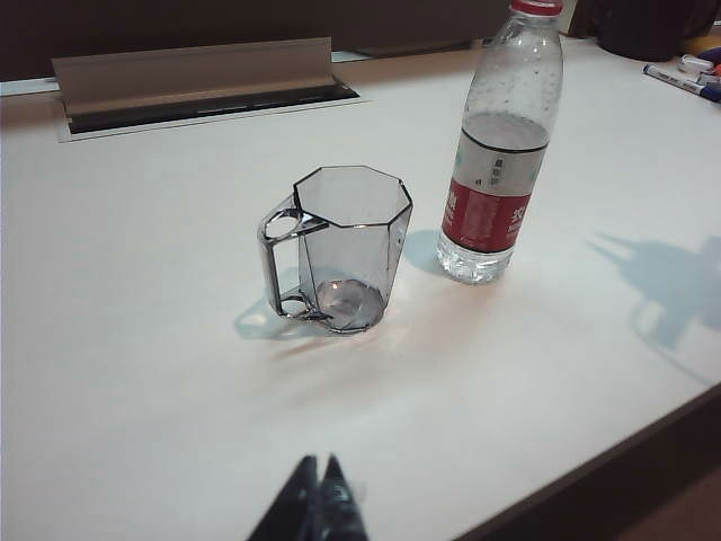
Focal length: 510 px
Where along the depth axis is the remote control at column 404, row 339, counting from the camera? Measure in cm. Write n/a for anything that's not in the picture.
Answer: n/a
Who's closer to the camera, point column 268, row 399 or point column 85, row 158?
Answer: Point column 268, row 399 is nearer the lens.
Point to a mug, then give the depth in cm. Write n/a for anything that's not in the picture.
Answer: column 345, row 248, 33.0cm
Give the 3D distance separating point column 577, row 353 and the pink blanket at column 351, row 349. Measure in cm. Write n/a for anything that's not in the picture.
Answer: n/a
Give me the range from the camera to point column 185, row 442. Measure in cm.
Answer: It's about 31.1cm away.
